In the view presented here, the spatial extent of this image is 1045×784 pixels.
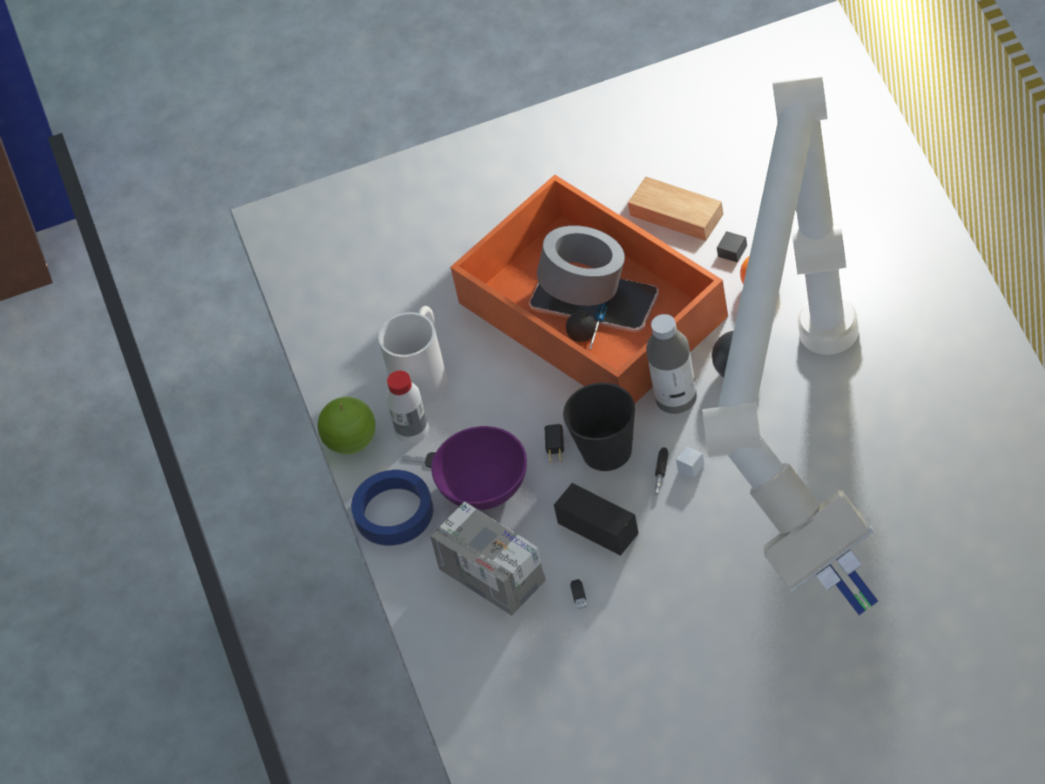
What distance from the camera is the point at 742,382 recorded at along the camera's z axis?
437.1 centimetres

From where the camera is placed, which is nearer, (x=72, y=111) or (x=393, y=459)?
(x=393, y=459)

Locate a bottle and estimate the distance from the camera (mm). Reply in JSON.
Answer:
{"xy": [406, 408], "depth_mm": 4708}

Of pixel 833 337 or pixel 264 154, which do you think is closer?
pixel 833 337

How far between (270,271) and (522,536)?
22.97 inches

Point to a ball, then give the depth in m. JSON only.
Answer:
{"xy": [581, 327], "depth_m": 4.782}

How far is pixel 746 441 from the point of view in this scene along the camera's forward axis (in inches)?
170.87

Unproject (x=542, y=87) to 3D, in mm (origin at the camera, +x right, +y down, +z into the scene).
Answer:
(33, -515, 6284)

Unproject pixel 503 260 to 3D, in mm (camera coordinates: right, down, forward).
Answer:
(-25, -173, 4914)

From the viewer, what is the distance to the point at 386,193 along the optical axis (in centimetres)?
503.7

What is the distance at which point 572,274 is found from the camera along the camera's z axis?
477.1cm

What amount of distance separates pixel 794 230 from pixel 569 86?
5.529 feet

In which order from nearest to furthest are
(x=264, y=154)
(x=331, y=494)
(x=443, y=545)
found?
(x=443, y=545) < (x=331, y=494) < (x=264, y=154)

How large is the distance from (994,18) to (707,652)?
0.83 metres

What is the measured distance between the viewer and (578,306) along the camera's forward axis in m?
4.85

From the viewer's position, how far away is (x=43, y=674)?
18.620 ft

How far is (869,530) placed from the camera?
14.330ft

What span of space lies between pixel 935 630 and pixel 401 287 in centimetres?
90.7

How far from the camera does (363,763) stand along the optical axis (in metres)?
5.49
